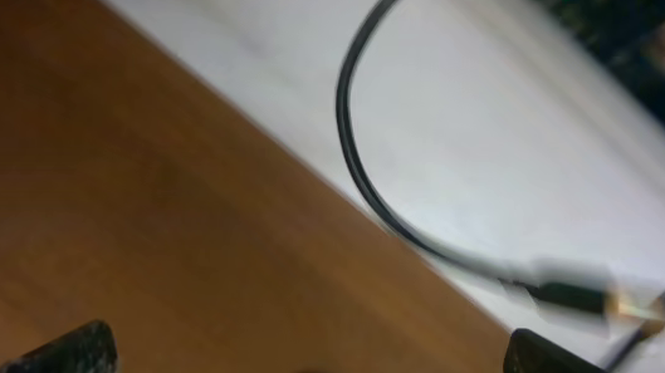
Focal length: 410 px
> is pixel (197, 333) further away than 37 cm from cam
Yes
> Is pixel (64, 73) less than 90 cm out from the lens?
Yes
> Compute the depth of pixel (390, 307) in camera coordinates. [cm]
Roughly 67.4 cm.
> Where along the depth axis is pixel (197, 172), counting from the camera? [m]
Close to 0.602 m.
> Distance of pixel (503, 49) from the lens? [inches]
17.7 in or so.
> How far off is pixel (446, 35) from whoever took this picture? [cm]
Approximately 46.5 cm.
